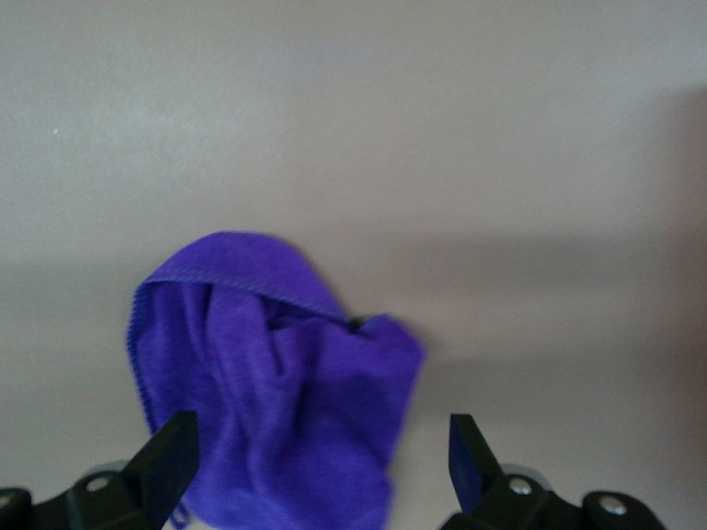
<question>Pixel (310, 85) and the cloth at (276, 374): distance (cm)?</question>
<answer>14.0 centimeters</answer>
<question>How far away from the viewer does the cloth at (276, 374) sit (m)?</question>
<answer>0.197 meters</answer>
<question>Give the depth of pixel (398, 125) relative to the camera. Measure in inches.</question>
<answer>8.3 inches</answer>
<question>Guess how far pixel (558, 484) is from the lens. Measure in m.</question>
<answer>0.245 meters</answer>
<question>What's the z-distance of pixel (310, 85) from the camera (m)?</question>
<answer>0.208 meters</answer>
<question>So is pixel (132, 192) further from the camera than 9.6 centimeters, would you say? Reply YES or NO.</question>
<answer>YES</answer>
